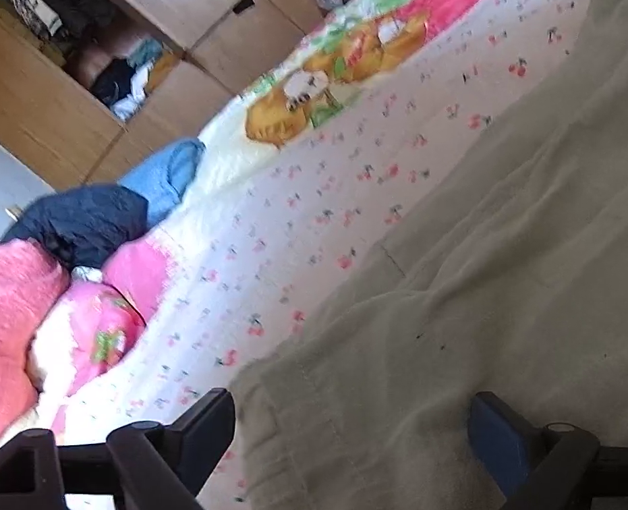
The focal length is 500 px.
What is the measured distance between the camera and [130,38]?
7.410 feet

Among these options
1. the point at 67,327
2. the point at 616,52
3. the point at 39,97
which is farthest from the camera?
the point at 39,97

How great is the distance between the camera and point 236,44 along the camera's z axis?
6.654ft

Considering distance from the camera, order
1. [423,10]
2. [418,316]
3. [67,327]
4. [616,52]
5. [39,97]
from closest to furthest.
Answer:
[418,316] → [616,52] → [423,10] → [67,327] → [39,97]

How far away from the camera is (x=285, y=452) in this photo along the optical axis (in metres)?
0.181

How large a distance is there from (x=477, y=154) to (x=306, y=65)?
1.642 ft

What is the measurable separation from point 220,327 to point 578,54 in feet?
0.975

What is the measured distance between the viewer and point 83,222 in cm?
75.9

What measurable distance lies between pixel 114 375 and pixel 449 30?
493 mm

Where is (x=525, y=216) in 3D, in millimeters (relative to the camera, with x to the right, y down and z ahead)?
(85, -16, 190)

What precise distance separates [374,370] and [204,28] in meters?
2.116

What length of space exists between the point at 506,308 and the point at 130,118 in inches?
87.00

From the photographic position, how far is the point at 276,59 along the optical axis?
6.828 feet

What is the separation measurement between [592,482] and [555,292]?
0.093 m

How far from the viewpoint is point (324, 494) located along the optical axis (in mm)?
159

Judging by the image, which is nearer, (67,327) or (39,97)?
(67,327)

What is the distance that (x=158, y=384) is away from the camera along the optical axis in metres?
0.382

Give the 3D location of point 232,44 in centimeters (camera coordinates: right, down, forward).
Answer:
(-36.2, -90.9, 202.6)

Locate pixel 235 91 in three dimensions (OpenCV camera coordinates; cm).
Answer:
(-34.8, -71.6, 210.7)

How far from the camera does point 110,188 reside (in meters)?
0.806

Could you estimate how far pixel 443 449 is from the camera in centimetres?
14.4

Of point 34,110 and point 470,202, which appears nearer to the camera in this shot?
point 470,202

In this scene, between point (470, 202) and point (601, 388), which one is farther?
point (470, 202)
